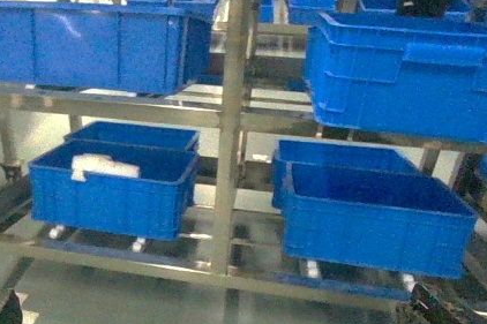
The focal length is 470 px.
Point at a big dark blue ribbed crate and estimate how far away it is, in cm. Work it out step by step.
Pixel: (346, 225)
Edge pixels: (284, 206), (471, 231)
Apparent size = √((471 - 284)² + (231 - 206)²) = 189 px
Real size ≈ 42.9 cm
Depth = focal length × real size / apparent size = 470 × 42.9 / 189 = 106.7 cm
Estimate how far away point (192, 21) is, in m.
0.99
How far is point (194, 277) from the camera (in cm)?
114.6
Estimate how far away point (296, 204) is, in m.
1.14
